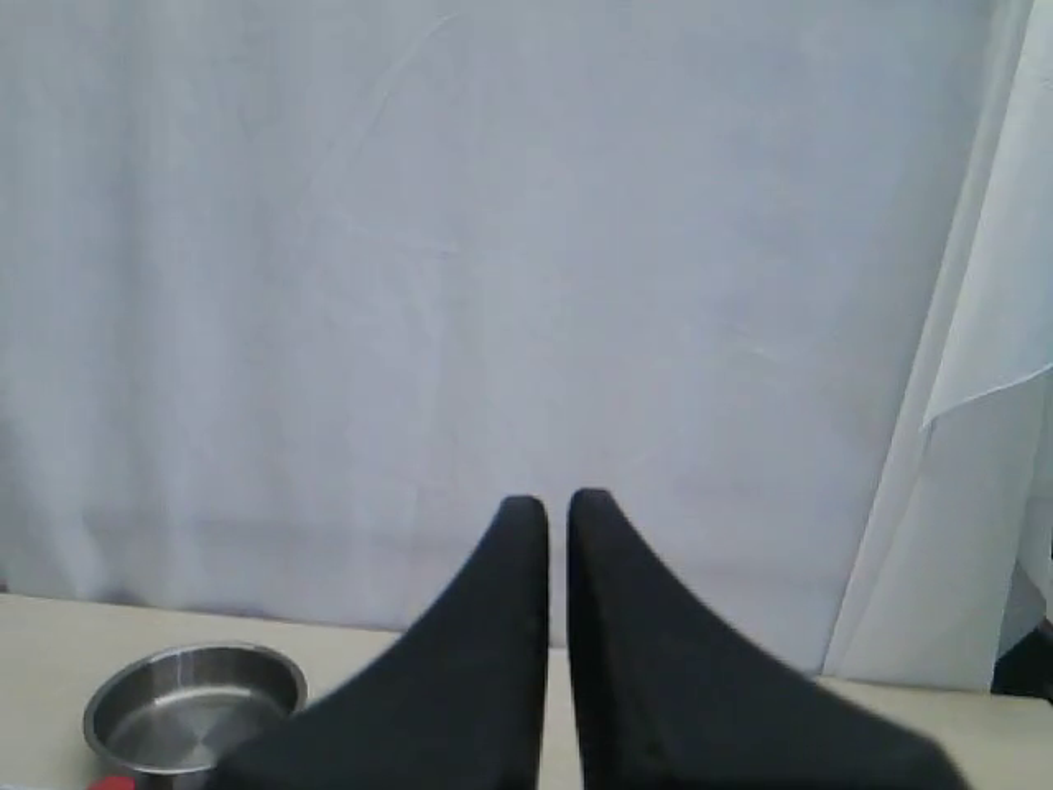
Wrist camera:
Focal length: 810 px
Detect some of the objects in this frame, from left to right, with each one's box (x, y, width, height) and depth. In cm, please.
- white curtain: [0, 0, 1053, 688]; 83.7 cm
- stainless steel bowl: [82, 644, 224, 146]; 74.7 cm

